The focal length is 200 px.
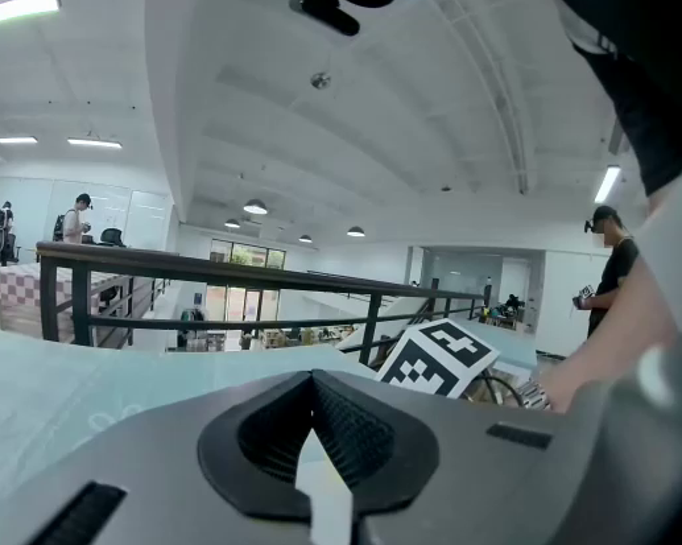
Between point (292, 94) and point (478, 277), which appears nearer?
point (292, 94)

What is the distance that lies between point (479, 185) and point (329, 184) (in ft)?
12.038

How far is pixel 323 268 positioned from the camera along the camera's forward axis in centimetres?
661.8

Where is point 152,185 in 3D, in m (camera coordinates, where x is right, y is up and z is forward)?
(-3.890, 1.906, 2.881)

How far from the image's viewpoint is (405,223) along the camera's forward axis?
5.679 metres

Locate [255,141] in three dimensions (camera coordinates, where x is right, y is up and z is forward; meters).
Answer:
(-1.567, 2.534, 3.184)

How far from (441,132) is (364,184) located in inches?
90.45

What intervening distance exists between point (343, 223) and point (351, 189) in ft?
5.334

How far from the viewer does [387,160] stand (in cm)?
384.3

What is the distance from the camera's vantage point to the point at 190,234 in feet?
15.289

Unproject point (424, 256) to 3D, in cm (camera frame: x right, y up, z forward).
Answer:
(258.2, 49.3, 604.3)

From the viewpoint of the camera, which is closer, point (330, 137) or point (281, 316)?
point (330, 137)

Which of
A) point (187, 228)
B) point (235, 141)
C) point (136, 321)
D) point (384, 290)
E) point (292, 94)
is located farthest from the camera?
point (187, 228)

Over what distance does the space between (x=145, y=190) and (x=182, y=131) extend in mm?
2847

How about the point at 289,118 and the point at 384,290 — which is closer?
the point at 384,290

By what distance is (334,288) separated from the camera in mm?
986

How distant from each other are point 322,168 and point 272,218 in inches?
100.48

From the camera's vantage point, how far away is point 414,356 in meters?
0.149

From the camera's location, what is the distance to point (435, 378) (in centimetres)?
13.1

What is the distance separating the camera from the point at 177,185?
242.6 centimetres

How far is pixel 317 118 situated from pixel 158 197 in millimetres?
3625

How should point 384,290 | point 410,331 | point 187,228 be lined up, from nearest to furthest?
point 410,331 < point 384,290 < point 187,228

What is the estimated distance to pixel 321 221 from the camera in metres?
6.569
